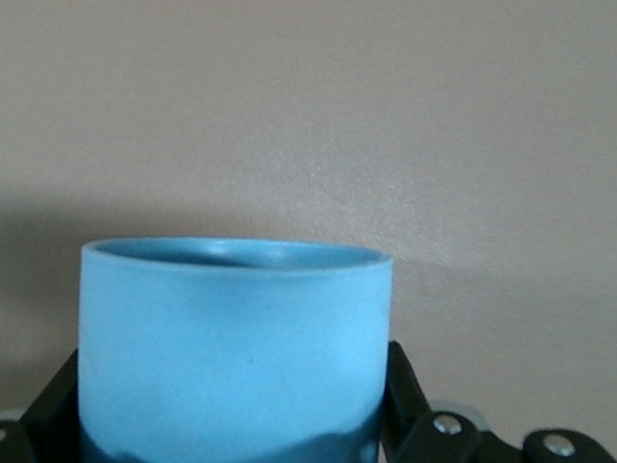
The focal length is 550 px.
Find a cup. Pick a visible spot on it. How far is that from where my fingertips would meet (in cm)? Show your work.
Where the fingertips would meet: pixel (239, 363), depth ≈ 16.4 cm
Cup: pixel (235, 353), depth ≈ 10.5 cm
Forward = object depth − fingertip depth = 10.5 − 16.4 = -5.9 cm
Right of the fingertips ≈ 0.3 cm
Down from the fingertips ≈ -2.3 cm
Total distance = √(forward² + right² + down²) = √((-5.9)² + 0.3² + (-2.3)²) = 6.3 cm
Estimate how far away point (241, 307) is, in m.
0.105
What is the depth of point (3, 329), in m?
0.189
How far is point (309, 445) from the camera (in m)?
0.110
